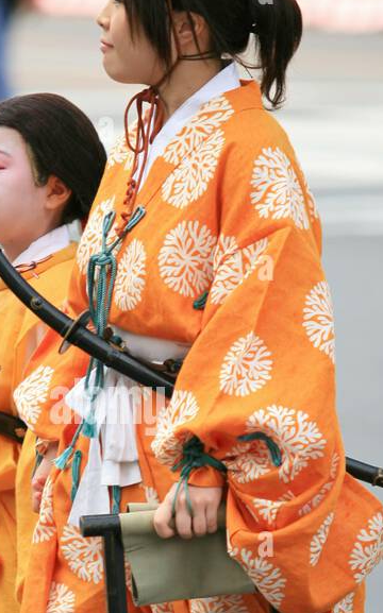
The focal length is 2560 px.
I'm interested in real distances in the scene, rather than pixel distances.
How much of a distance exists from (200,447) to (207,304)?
0.71 ft

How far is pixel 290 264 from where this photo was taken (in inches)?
150

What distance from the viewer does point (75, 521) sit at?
399 centimetres

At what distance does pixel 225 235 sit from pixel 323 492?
1.35 ft

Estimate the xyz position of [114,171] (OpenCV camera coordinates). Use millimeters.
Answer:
(-122, -214, 4076)

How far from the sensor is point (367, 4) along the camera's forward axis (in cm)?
2598

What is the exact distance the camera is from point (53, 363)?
4149mm

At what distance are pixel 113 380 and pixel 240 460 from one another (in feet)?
1.01

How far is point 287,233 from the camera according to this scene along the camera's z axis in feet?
12.5

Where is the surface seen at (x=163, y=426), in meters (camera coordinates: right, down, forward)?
(-0.04, 0.18, 3.84)

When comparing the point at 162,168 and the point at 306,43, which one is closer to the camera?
the point at 162,168

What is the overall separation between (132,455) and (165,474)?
0.06 metres

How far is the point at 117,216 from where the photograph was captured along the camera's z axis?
13.0ft

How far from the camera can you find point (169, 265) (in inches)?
153

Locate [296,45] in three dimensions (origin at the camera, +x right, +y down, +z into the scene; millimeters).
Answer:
(167, -418, 4141)

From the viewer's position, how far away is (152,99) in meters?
4.06

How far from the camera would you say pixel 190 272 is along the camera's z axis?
3881 millimetres

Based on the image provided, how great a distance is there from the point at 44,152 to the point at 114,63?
1.11 feet

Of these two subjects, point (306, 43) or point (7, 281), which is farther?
point (306, 43)

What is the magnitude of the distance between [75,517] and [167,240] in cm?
47

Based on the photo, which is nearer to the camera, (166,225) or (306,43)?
(166,225)
